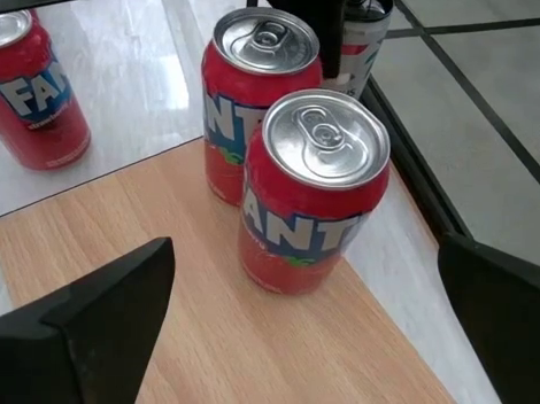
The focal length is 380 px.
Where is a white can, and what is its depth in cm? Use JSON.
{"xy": [369, 9], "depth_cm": 24.8}
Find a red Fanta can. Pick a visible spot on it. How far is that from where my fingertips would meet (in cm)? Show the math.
Where the fingertips would meet: at (306, 262), depth: about 10.9 cm
Red Fanta can: at (260, 60), depth: about 18.4 cm
Ahead = object depth - fingertip depth = 18.4 - 10.9 = 7.5 cm
Right of the fingertips: about -1.5 cm
Down from the fingertips: about -8.6 cm
Total distance = sqrt(ahead^2 + right^2 + down^2) = sqrt(7.5^2 + (-1.5)^2 + (-8.6)^2) = 11.5 cm
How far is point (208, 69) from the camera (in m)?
0.191
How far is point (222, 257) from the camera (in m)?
0.260
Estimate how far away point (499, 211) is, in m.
1.459
